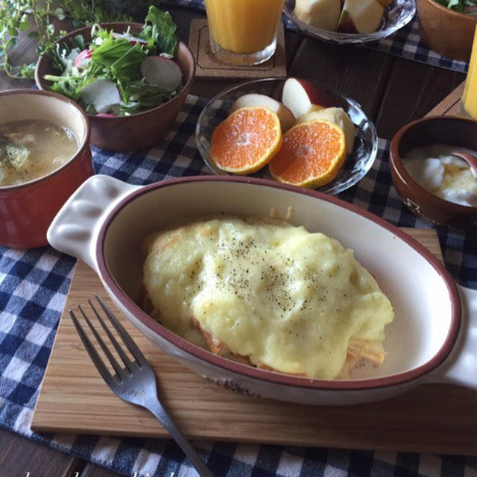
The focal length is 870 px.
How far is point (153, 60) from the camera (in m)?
0.69
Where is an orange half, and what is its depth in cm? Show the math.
Position in the image: (310, 154)
Opposite edges: (274, 178), (342, 131)
Size in pixels = sqrt((342 - 274)^2 + (178 - 131)^2) = 83 px
Physical size ≈ 6.1 cm
Distance = focal length * physical size / size in pixels = 870 * 6.1 / 83 = 63.9 cm
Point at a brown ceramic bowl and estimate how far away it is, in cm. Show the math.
Position in the image: (135, 122)
Opposite edges: (36, 64), (174, 121)
Size in pixels = sqrt((174 - 36)^2 + (121 - 64)^2) = 149 px
Physical size ≈ 11.4 cm
Distance = focal length * physical size / size in pixels = 870 * 11.4 / 149 = 66.6 cm
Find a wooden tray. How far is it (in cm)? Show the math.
Position in the image: (228, 70)
Opposite edges: (190, 49), (285, 67)
Size in pixels = sqrt((285 - 190)^2 + (67 - 49)^2) = 97 px
Physical size ≈ 8.6 cm
Distance = focal length * physical size / size in pixels = 870 * 8.6 / 97 = 77.1 cm
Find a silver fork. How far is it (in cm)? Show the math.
Position in the image: (132, 376)
Opposite edges: (78, 305), (206, 475)
Size in pixels = sqrt((206 - 78)^2 + (475 - 305)^2) = 213 px
Physical size ≈ 12.9 cm
Distance = focal length * physical size / size in pixels = 870 * 12.9 / 213 = 52.7 cm
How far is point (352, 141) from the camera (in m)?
0.67
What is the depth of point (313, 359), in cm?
50.0
